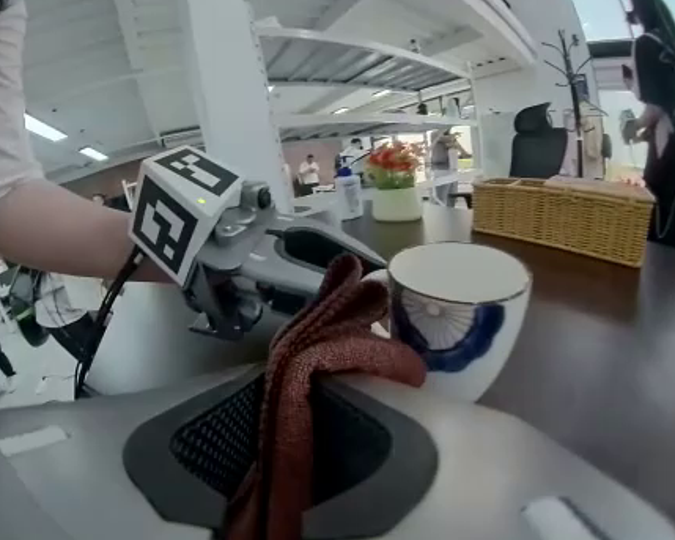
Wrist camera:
Q1. I want to know how far the bunched cloth at column 312, row 358 is from the camera.
A1. 3.6 in

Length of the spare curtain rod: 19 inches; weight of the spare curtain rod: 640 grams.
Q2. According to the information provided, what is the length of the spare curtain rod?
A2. 19 inches

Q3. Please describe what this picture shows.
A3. The picture shows a close view of a gripper with a reddish-brown cloth beside a white cup with a blue floral pattern on a dark table, with a second gripper device bearing black-and-white markers, a wicker basket, a pot of red flowers and several people in a bright indoor space behind.

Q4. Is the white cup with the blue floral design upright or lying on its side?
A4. Upright

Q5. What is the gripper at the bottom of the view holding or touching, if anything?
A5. A reddish-brown cloth

